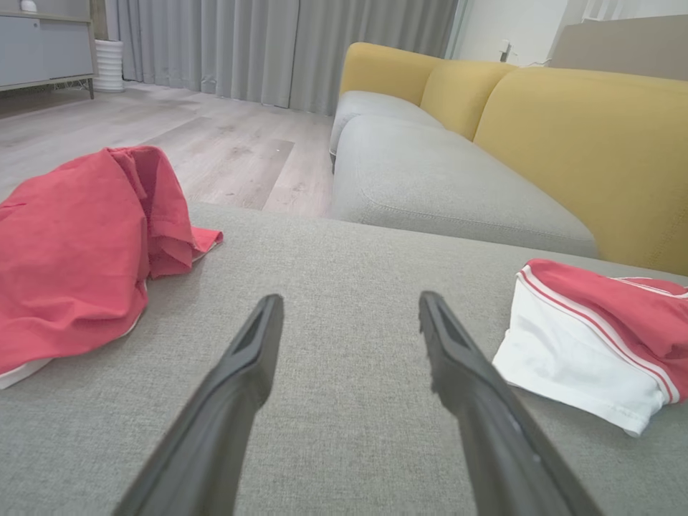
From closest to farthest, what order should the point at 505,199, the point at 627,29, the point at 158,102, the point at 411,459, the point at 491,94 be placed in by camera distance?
the point at 411,459 < the point at 505,199 < the point at 627,29 < the point at 491,94 < the point at 158,102

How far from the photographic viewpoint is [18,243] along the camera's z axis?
0.22 meters

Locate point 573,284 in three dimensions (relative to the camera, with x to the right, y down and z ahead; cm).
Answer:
(20.4, 2.3, 30.4)

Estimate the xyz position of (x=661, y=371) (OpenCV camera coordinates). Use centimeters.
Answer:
(24.5, 8.7, 25.3)

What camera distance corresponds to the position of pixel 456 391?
3.03 inches

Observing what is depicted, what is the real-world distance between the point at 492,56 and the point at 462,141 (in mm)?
1426

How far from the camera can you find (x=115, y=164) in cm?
23.8

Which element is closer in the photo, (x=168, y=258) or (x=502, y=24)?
(x=168, y=258)

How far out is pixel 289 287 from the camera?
0.32 meters

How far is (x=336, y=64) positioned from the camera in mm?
3478

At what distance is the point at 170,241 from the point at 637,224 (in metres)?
0.87

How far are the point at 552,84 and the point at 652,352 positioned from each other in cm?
117.8

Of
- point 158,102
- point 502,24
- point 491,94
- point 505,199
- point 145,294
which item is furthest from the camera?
point 158,102

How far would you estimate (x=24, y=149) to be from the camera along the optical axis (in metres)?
1.50

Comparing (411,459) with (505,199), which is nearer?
(411,459)

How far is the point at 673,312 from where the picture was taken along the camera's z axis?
0.924 feet

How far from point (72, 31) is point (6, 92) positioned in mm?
638

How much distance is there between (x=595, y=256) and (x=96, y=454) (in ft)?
2.96

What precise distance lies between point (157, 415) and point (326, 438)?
10.0 centimetres

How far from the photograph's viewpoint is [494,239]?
70.8 centimetres

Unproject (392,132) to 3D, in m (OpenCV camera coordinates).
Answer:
(0.167, -0.431, 1.223)

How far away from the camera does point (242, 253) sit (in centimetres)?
35.9

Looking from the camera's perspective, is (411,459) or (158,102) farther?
(158,102)
